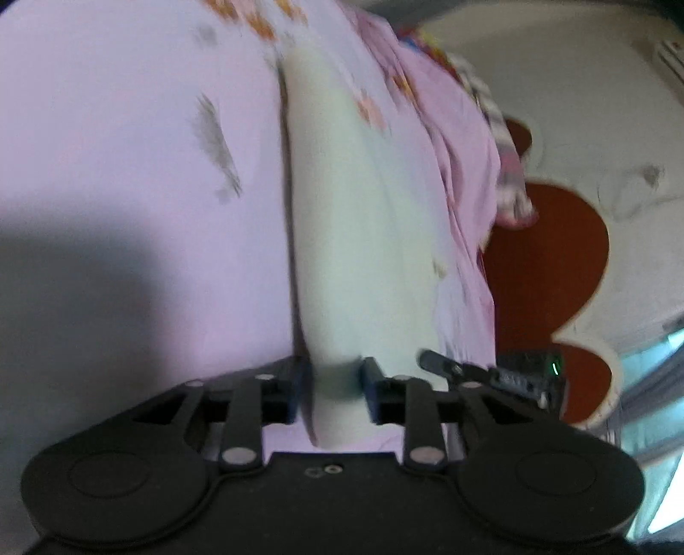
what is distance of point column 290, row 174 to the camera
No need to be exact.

The camera sees point column 290, row 174 at a depth of 169 mm.

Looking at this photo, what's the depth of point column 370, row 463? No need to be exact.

Seen from the camera, point column 370, row 463 lies at a depth of 59 mm.

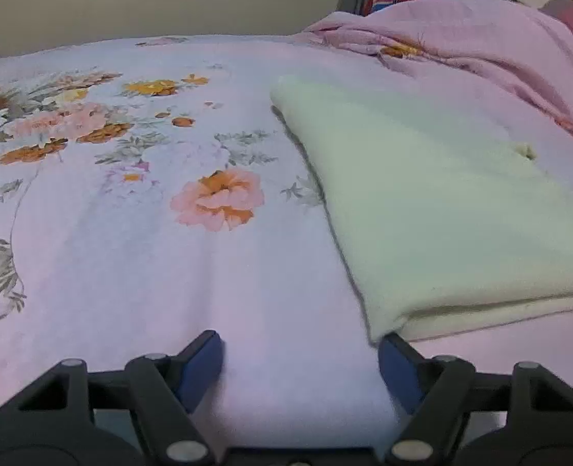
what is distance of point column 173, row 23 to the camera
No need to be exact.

The camera sees point column 173, row 23 at a depth of 1429 mm.

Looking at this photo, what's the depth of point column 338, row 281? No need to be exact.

Seen from the camera, point column 338, row 281 lies at a depth of 174 mm.

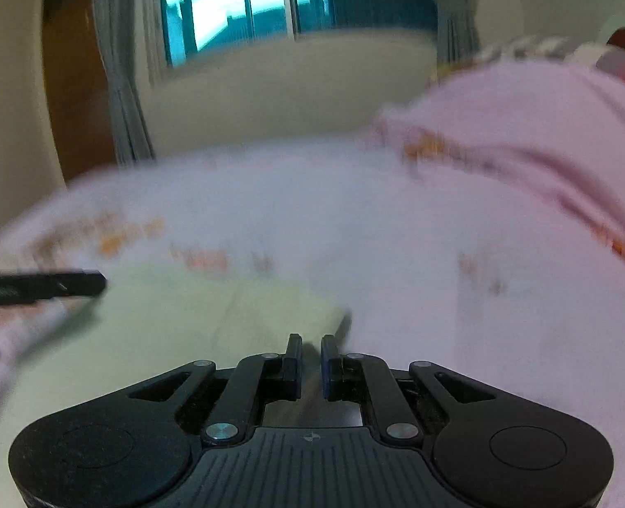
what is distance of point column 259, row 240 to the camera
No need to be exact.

The camera sees point column 259, row 240 at a depth of 295 mm.

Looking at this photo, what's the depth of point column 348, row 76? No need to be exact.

Seen from the camera, point column 348, row 76 lies at a depth of 1323 mm.

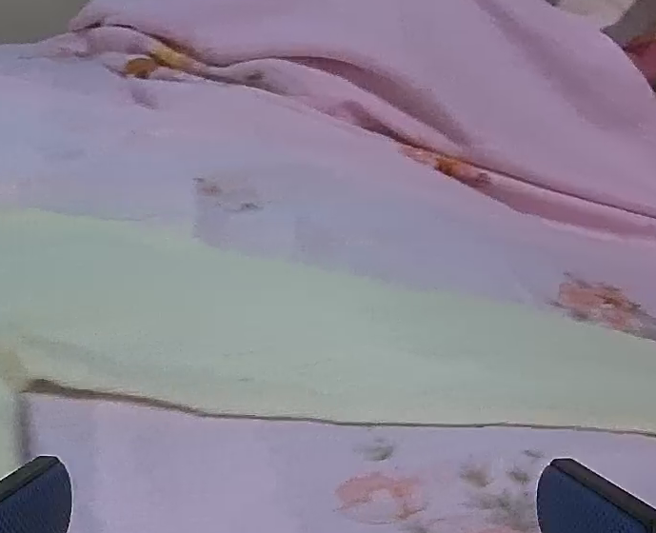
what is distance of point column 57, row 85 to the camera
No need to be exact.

The camera sees point column 57, row 85 at a depth of 696 mm.

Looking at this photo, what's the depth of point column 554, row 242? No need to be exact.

Seen from the camera, point column 554, row 242 lies at a depth of 497 mm.

